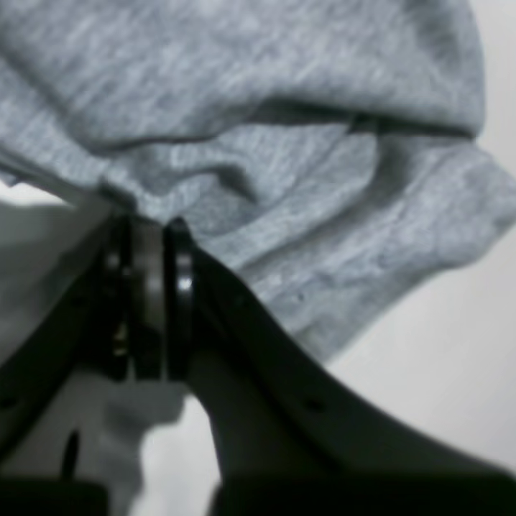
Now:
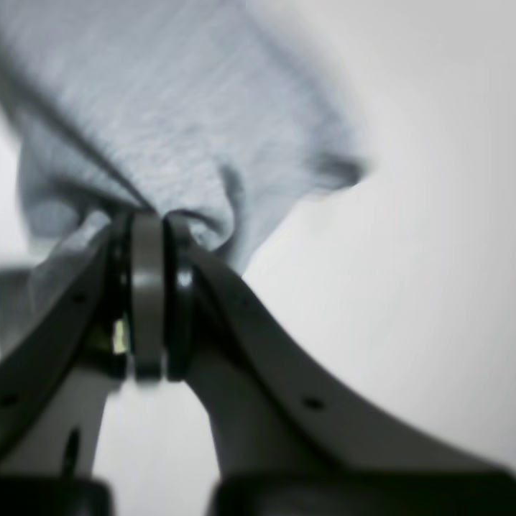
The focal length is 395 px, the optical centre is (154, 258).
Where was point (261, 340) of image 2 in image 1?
on the gripper
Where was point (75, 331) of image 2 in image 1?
on the gripper
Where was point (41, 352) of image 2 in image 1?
on the gripper
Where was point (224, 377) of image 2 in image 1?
on the gripper
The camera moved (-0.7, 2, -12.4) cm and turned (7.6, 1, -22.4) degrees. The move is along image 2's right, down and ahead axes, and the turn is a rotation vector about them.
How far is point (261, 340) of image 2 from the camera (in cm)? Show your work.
Match in image 1: it moves with the camera, so can't triangulate
Depth by eye ≈ 7.2 cm
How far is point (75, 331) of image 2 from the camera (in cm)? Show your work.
Match in image 1: it moves with the camera, so can't triangulate
Depth by eye ≈ 7.6 cm
